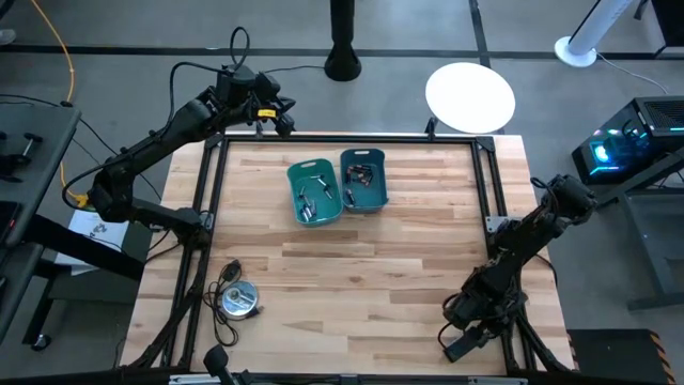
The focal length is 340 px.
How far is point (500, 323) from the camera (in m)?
0.868
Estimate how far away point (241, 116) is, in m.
0.745
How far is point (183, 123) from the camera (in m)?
0.676
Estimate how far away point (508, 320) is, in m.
0.841
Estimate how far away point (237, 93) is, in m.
0.692
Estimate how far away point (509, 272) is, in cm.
72.1
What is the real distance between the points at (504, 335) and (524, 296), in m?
0.107
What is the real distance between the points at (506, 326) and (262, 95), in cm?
81.2
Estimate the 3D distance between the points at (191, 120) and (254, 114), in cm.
14.2
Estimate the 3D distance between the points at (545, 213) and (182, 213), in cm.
85.8
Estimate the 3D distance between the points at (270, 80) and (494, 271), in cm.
63.9
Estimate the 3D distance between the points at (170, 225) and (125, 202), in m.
0.200
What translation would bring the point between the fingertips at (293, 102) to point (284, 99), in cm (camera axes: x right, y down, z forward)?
-1.7, 0.2, -2.7
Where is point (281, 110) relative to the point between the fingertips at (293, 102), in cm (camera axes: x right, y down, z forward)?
-1.8, 3.8, -6.8
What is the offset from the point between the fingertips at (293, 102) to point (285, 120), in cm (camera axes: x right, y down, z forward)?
-0.2, 6.9, -10.3
